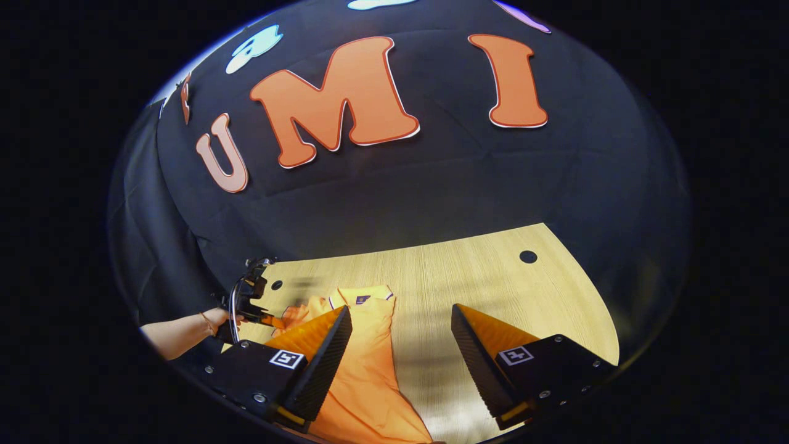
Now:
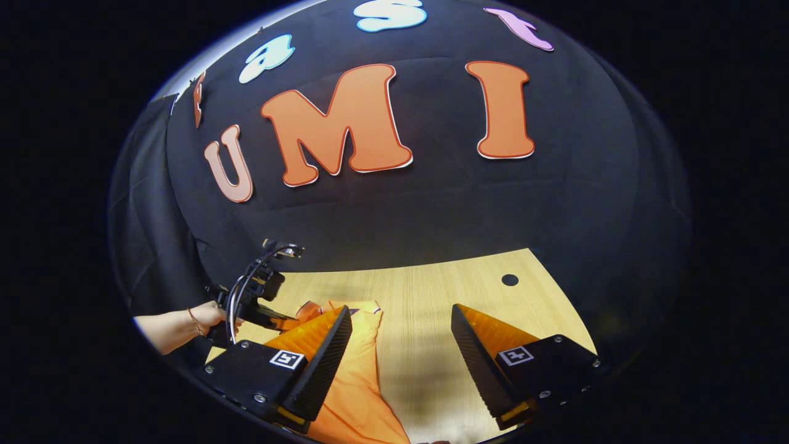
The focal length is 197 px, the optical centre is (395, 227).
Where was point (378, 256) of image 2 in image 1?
[387, 236]
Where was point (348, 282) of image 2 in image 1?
[357, 267]
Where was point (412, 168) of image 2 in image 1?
[419, 138]
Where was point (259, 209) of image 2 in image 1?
[256, 197]
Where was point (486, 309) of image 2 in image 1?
[505, 290]
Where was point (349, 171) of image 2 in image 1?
[350, 145]
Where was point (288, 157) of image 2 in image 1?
[282, 138]
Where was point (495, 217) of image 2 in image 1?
[510, 190]
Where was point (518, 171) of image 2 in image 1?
[532, 141]
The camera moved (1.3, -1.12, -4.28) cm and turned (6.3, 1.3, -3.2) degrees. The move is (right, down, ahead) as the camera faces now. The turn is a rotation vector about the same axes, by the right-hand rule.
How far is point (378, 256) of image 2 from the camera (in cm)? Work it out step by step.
In image 1: (387, 236)
Lens distortion: small
With the camera's turn undone = (387, 236) rotated by (-6.3, -1.3, 3.2) degrees = (381, 257)
Parallax in x = 381 - 378 = 3 px, too small to triangulate
Depth by eye ~ 63.7 cm
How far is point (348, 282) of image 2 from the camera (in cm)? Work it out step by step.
In image 1: (357, 267)
Lens distortion: too large to triangulate
Depth by eye ~ 62.9 cm
